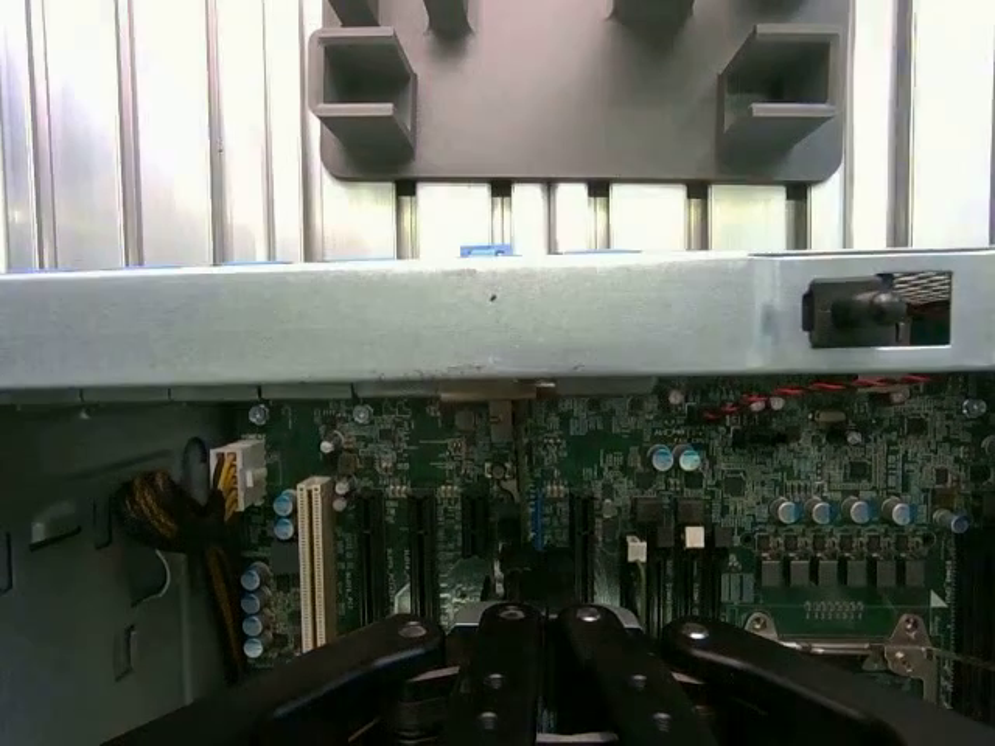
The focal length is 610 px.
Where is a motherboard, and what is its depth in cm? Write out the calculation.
Location: (796, 508)
Edge pixels: (241, 547), (958, 539)
Span in pixels = sqrt((958 - 241)**2 + (547 - 539)**2) = 717 px
Physical span ~ 27.4 cm
Depth = focal length * physical span / span in pixels = 610 * 27.4 / 717 = 23.3 cm
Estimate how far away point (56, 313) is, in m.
0.09
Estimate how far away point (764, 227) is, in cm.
24.4
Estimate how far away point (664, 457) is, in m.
0.23
